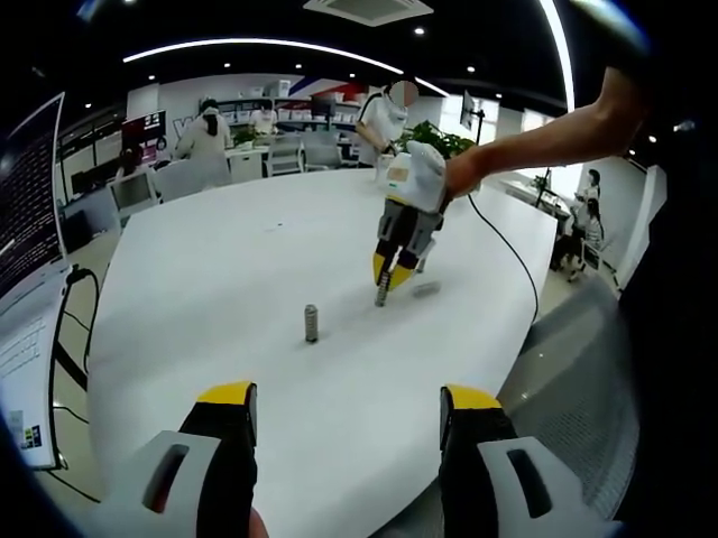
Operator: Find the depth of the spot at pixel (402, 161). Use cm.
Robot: 24.0 cm
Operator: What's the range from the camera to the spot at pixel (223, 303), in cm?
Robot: 33.7 cm
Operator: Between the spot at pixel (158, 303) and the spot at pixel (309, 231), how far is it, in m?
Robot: 0.379 m
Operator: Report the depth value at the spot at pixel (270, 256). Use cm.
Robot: 46.2 cm
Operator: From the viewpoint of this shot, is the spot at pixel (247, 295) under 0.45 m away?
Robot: yes
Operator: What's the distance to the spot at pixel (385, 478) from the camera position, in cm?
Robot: 16.5 cm
